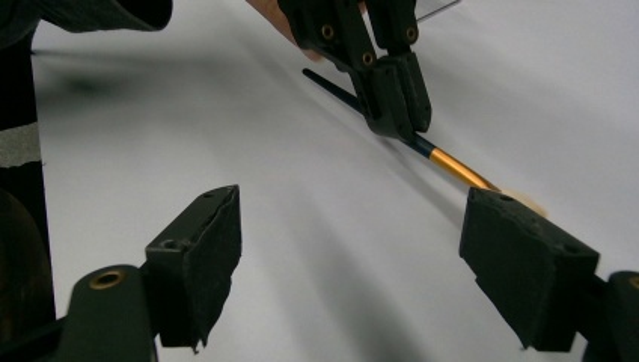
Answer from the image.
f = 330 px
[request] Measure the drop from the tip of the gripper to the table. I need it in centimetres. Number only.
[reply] 5.6
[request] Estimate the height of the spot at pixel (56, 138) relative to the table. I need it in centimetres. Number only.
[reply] 0.0
